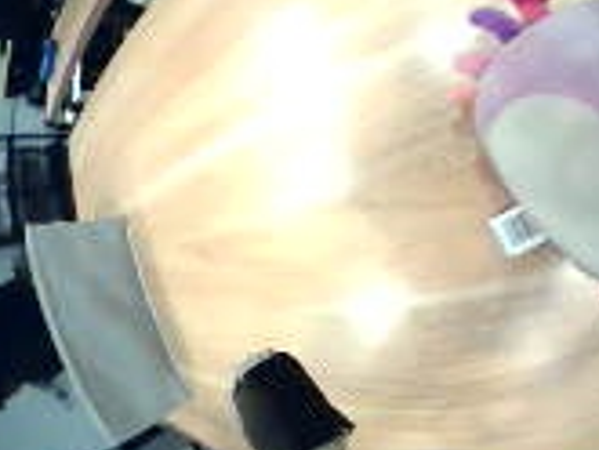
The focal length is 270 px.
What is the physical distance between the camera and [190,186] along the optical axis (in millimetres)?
294

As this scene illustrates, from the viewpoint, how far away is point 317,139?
0.637 ft

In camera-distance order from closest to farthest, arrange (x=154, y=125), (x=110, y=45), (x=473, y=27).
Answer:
1. (x=473, y=27)
2. (x=154, y=125)
3. (x=110, y=45)

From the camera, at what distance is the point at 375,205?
18.1 centimetres

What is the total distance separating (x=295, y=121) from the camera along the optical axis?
20.1 cm

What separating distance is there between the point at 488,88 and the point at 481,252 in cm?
10.2

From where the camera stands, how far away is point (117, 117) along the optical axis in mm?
388

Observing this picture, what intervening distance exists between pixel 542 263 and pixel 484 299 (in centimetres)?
4.3

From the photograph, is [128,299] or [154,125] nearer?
[154,125]

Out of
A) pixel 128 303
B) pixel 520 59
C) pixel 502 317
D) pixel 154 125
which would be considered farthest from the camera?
pixel 128 303

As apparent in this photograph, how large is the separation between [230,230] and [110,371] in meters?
0.299

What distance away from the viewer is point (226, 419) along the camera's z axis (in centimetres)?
38.0

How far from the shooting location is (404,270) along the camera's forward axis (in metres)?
0.179

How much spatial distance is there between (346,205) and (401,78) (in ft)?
0.312

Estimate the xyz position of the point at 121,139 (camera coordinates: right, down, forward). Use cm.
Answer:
(-29.3, -12.7, 38.7)

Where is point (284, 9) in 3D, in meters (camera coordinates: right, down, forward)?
(-0.016, -0.178, 0.184)

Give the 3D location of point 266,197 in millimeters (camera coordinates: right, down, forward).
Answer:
(-28, -23, 233)

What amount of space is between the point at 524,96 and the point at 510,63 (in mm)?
18

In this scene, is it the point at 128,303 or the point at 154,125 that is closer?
the point at 154,125

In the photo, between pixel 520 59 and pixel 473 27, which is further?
pixel 473 27

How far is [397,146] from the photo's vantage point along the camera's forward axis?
163mm

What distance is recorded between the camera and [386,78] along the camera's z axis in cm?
15.5

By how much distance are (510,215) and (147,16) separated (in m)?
0.504
